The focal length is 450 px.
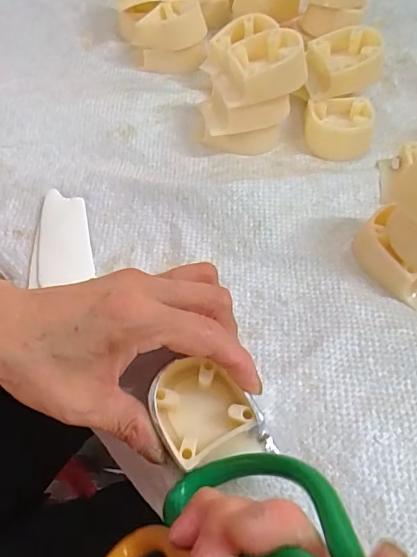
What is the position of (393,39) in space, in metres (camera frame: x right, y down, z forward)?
(0.170, -0.219, 0.431)

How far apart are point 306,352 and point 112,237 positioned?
0.147 meters

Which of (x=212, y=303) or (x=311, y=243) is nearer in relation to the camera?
(x=212, y=303)

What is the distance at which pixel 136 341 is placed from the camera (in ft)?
0.630

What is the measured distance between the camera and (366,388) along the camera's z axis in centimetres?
23.2

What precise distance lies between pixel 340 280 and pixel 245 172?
4.34 inches

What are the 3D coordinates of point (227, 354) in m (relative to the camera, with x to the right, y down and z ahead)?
(0.009, 0.035, 0.200)

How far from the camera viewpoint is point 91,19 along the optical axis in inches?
18.50

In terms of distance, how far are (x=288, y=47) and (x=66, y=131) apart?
0.175 metres

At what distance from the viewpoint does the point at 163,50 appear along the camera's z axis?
0.400m

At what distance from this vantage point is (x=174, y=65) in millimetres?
406

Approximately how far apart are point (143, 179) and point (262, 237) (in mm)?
99

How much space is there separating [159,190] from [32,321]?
0.156 metres

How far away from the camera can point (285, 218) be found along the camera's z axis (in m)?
0.299

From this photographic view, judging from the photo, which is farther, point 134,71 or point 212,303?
point 134,71

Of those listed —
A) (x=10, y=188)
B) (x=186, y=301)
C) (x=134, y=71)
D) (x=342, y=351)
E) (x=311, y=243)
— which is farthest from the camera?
(x=134, y=71)

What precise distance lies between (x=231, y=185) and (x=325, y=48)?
0.478 ft

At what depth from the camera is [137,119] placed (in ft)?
1.177

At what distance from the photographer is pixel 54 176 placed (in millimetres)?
334

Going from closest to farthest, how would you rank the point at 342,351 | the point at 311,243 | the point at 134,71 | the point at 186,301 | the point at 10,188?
1. the point at 186,301
2. the point at 342,351
3. the point at 311,243
4. the point at 10,188
5. the point at 134,71

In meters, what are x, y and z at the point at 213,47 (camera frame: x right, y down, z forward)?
(0.004, -0.186, 0.373)

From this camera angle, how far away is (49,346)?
188 millimetres
